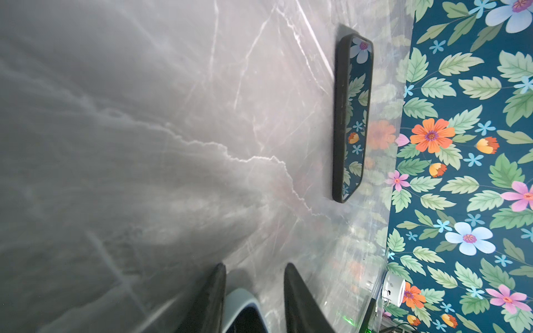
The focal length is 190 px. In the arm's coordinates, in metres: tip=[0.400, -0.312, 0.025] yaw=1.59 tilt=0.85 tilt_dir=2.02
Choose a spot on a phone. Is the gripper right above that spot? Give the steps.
Phone: pixel (240, 300)
Spot straight below the gripper: (235, 262)
Error right in the picture ~ -0.005 m (as if seen from straight overhead; perspective puts the point's pixel right of the landing spot)
Error up in the picture ~ -0.012 m
Picture right, in the arm's axes = (cos(yaw), sin(yaw)) = (cos(1.59), sin(1.59)) = (-0.019, 1.000)
Picture up, in the arm's axes = (-sin(yaw), cos(yaw)) = (-1.000, -0.019)
Move = error right * picture right + error up * picture up = -0.005 * (-0.019, 1.000) + (-0.012) * (-1.000, -0.019) = (0.012, -0.005) m
Target = tip + move = (0.400, -0.312) + (0.012, -0.005) = (0.412, -0.317) m
Distance to move = sqrt(0.012**2 + (-0.005)**2) = 0.013 m
Lined up (within 0.02 m)? 0.013 < 0.02, so yes
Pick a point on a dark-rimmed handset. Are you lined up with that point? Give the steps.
Dark-rimmed handset: pixel (340, 115)
Spot straight below the gripper: (235, 262)
Error right in the picture ~ 0.119 m
Error up in the picture ~ 0.084 m
Picture right, in the arm's axes = (cos(yaw), sin(yaw)) = (cos(1.59), sin(1.59)) = (-0.019, 1.000)
Picture up, in the arm's axes = (-sin(yaw), cos(yaw)) = (-1.000, -0.019)
Move = error right * picture right + error up * picture up = 0.119 * (-0.019, 1.000) + 0.084 * (-1.000, -0.019) = (-0.086, 0.117) m
Target = tip + move = (0.400, -0.312) + (-0.086, 0.117) = (0.314, -0.195) m
Distance to move = sqrt((-0.086)**2 + 0.117**2) = 0.145 m
Lined up (within 0.02 m)? 0.145 >= 0.02, so no
